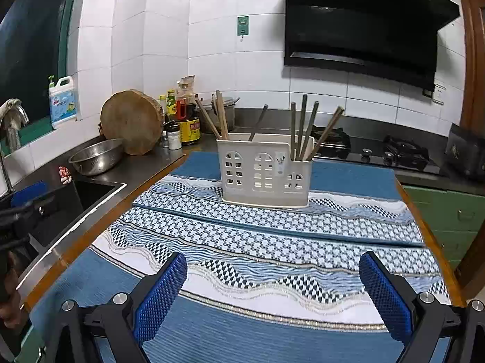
Farther one, the chopstick at (x=338, y=113) or the black gas hob?
Answer: The farther one is the black gas hob.
Camera-wise, the basket or the round wooden board, which is closer?
Answer: The basket, by the look of it.
Find the true width of the basket. Use metres.
Answer: 0.186 m wide.
